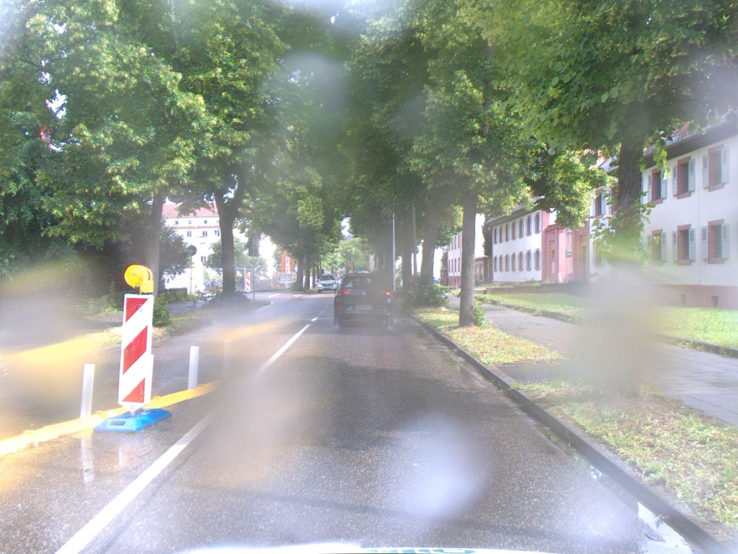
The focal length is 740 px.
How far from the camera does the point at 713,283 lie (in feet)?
104

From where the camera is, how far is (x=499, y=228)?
79.8 metres

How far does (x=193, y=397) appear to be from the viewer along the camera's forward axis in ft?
30.3

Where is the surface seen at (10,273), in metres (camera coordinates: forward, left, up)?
(27.81, 13.31, 0.12)

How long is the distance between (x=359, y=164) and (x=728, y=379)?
29.8m

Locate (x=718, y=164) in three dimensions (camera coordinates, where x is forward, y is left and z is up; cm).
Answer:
(3191, -1509, 464)

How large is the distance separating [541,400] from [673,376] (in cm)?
253

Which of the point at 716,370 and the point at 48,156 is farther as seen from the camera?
the point at 48,156

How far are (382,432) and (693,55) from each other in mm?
4295

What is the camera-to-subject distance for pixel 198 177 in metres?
19.6

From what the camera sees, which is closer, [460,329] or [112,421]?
[112,421]

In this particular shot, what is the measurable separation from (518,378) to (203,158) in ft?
38.4

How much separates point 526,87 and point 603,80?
4.46 feet

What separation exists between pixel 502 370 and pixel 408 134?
16323 mm

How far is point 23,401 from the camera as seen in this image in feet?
23.2

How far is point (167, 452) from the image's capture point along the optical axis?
7.37 metres

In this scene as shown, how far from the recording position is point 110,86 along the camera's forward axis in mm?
17026

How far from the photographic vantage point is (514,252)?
73.1 meters

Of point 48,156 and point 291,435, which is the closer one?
point 291,435

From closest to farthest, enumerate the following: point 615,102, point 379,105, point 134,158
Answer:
point 615,102, point 134,158, point 379,105

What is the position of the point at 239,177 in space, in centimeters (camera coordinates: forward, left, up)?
(3182, 552, 407)

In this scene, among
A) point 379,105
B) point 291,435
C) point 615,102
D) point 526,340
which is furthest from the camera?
point 379,105

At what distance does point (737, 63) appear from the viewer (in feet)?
22.9
